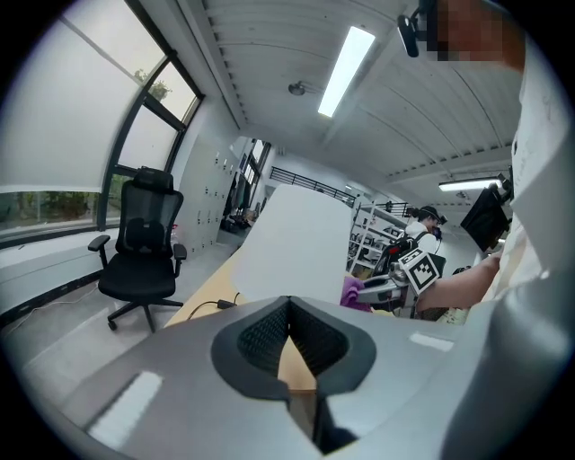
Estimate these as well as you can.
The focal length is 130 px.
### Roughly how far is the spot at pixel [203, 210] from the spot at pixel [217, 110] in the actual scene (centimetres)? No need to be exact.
172 centimetres

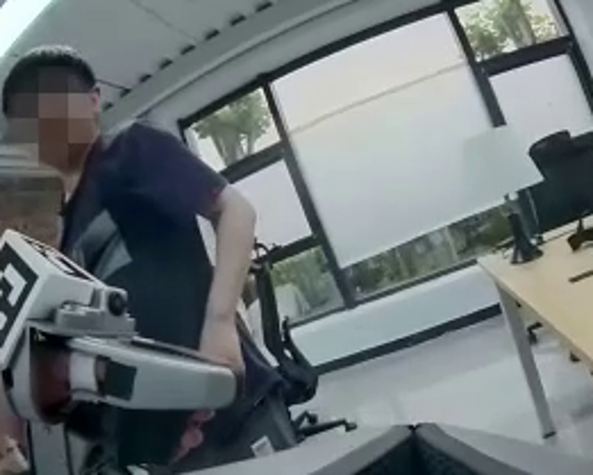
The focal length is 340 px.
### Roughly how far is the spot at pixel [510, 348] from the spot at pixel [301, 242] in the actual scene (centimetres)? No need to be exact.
192 centimetres

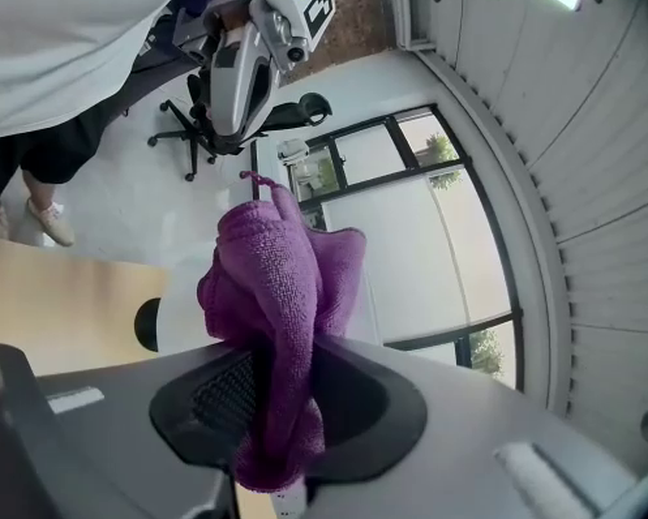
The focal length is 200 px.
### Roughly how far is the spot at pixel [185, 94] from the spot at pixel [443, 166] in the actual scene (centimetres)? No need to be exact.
277 centimetres

